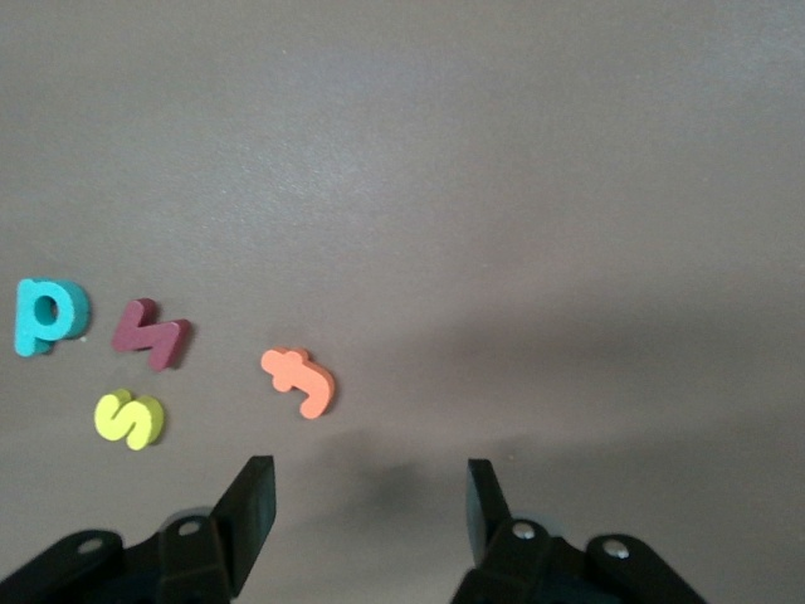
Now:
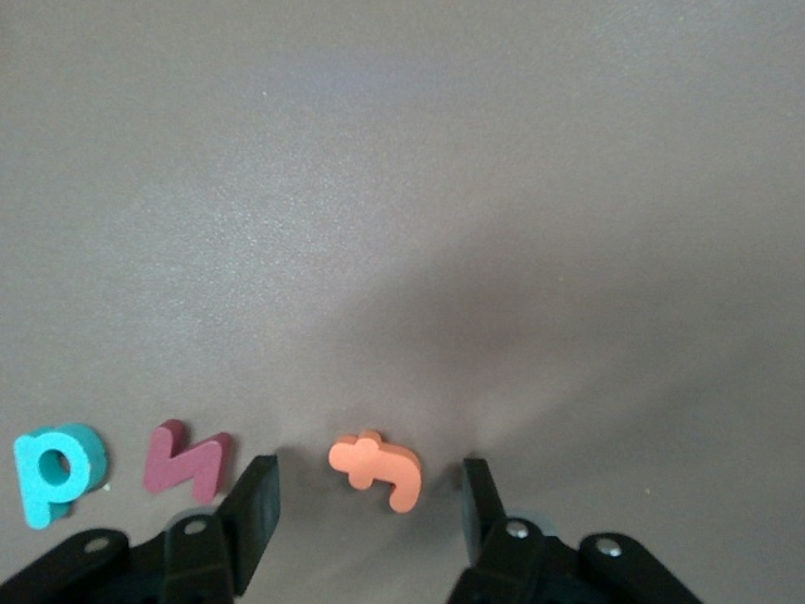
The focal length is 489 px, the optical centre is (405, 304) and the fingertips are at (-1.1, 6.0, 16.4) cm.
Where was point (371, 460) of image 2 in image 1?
[294, 371]
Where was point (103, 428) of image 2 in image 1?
[91, 291]
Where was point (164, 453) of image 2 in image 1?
[133, 322]
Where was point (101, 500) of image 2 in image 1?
[76, 348]
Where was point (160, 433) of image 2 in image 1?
[134, 305]
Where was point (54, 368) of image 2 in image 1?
[64, 232]
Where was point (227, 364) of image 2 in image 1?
[201, 265]
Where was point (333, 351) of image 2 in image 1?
[289, 278]
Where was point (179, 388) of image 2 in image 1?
[158, 274]
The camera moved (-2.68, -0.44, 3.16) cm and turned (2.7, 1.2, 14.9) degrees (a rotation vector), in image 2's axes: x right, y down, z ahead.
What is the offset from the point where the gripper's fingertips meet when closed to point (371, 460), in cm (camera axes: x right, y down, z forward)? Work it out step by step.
Match in image 1: (294, 371)
Lens distortion: small
Without the rotation = (294, 371) rotated by (-2.7, -1.2, -14.9) degrees = (307, 423)
Disparity in x = 307 − 371 = -64 px
Pixels from centre = 307 − 405 = -98 px
Depth = (focal length × move right − pixels from centre × move ahead) / disparity = (489 × (-2.68) − (-98) × 3.16) / (-64) = (-1310.52 − (-309.68)) / (-64) = -1000.84 / (-64) = 15.6 cm
Right of the camera = (x − centre x) × depth / focal length = (371 − 405) × 15.6 / 489 = -1.1 cm
Down from the camera = (y − centre y) × depth / focal length = (460 − 304) × 15.6 / 489 = 5.0 cm
Offset = (right, down, depth) − fingertips = (-1.1, 5.0, 15.6) − (-1.1, 6.0, 16.4) = (0.0, -1.0, -0.8) cm
Between the fingers? maybe
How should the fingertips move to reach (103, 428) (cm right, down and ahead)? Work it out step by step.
Match in image 1: (91, 291)
Lens distortion: small
Without the rotation = (91, 291) rotated by (-2.7, -1.2, -14.9) degrees = (86, 398)
Disparity in y = 398 − 428 = -30 px
Pixels from centre = 398 − 304 = 94 px
Depth = (focal length × move down − pixels from centre × move ahead) / disparity = (489 × (-0.44) − 94 × 3.16) / (-30) = (-215.16 − 297.04) / (-30) = -512.2 / (-30) = 17.1 cm
Right of the camera ≈ -10.7 cm
Down from the camera ≈ 4.4 cm
Offset = (right, down, depth) − fingertips = (-10.7, 4.4, 17.1) − (-1.1, 6.0, 16.4) = (-9.6, -1.6, 0.7) cm
Between the fingers? no
